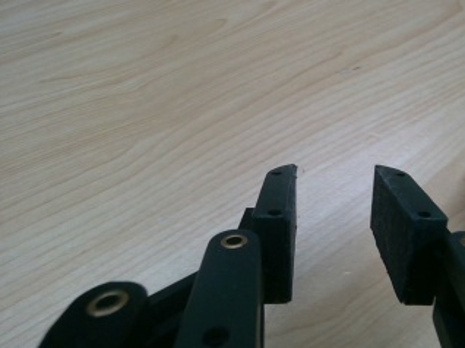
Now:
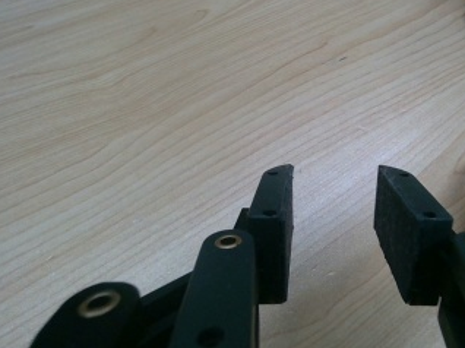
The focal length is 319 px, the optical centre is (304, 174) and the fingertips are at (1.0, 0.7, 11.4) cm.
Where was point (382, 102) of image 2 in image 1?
[394, 111]
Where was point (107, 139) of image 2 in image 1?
[132, 141]
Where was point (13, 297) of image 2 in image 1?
[47, 288]
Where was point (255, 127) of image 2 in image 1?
[272, 133]
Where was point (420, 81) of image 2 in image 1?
[431, 90]
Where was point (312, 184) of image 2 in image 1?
[327, 188]
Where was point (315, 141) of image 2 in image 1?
[330, 146]
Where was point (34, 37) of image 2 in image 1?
[62, 43]
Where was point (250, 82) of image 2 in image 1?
[268, 89]
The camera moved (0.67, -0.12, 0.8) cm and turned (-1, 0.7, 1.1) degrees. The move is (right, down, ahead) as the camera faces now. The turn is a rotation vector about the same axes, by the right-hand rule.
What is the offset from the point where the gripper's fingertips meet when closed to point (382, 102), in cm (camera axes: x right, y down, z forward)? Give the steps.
Match in image 1: (394, 111)
Lens distortion: small
Corrected for the turn = (394, 111) rotated by (1, -0.7, -1.1) degrees = (389, 104)
Shift in x = 389 - 382 = 7 px, too small to triangulate
Estimated depth ~ 19.6 cm
Right of the camera = (x - centre x) * depth / focal length = (382 - 304) * 19.6 / 319 = 4.8 cm
Down from the camera = (y - centre y) * depth / focal length = (102 - 174) * 19.6 / 319 = -4.4 cm
Offset = (right, down, depth) - fingertips = (4.8, -4.4, 19.6) - (1.0, 0.7, 11.4) = (3.8, -5.1, 8.2) cm
Would the fingertips close on that exact spot? no
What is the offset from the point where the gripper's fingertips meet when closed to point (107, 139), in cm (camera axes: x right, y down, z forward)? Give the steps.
Match in image 1: (132, 141)
Lens distortion: small
Corrected for the turn = (132, 141) rotated by (1, -0.7, -1.1) degrees = (126, 138)
Shift in x = 126 - 107 = 19 px
Pixels from centre = 126 - 304 = -178 px
Depth = (focal length * move right - pixels from centre * move ahead) / shift = (319 * 0.67 - (-178) * 0.8) / 19 = (213.73 - (-142.4)) / 19 = 356.13 / 19 = 18.7 cm
Right of the camera ~ -11.7 cm
Down from the camera ~ -2.1 cm
Offset = (right, down, depth) - fingertips = (-11.7, -2.1, 18.7) - (1.0, 0.7, 11.4) = (-12.7, -2.8, 7.3) cm
Would the fingertips close on that exact spot? no
